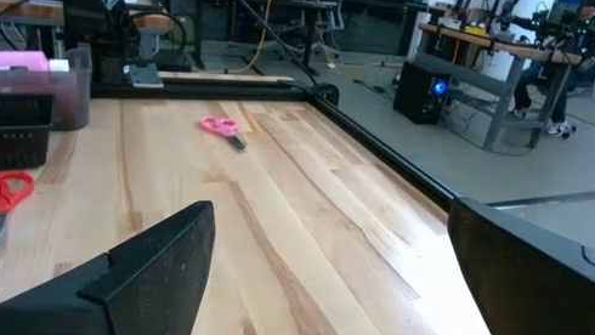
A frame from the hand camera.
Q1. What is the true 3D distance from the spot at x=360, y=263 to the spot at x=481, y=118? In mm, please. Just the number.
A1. 3453

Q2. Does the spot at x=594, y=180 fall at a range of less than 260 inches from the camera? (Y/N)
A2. Y

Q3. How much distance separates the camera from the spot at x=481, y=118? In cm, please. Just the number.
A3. 340.4

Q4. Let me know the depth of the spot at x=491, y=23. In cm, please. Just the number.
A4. 322.9

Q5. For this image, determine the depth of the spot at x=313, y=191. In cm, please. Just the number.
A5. 47.5

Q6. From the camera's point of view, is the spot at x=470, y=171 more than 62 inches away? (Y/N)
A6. Y

